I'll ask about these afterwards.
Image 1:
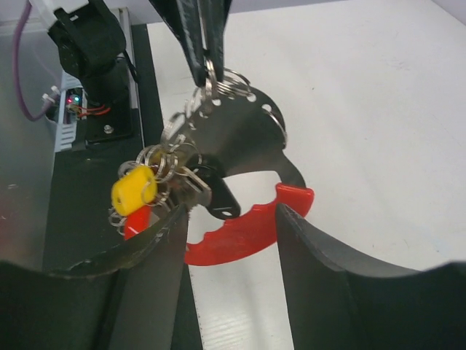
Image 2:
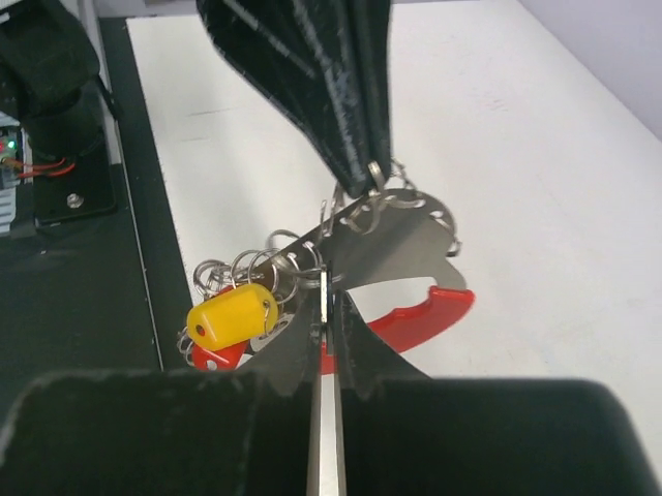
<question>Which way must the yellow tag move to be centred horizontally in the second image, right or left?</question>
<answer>Right.</answer>
